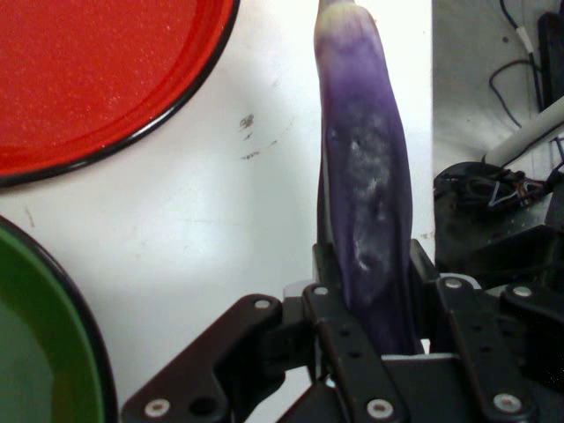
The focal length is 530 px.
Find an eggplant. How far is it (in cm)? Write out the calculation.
Location: (363, 195)
Edge pixels: (325, 180), (409, 173)
Apparent size = sqrt((409 - 325)**2 + (180 - 173)**2) = 84 px
Actual size ~ 2.7 cm
Distance = focal length * actual size / apparent size = 530 * 2.7 / 84 = 17.0 cm
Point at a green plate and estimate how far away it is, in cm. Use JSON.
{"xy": [35, 335], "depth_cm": 23.2}
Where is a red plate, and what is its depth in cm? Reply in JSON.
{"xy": [89, 79], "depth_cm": 27.1}
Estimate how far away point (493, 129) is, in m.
1.092
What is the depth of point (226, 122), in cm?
28.8
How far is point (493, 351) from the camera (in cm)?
11.0
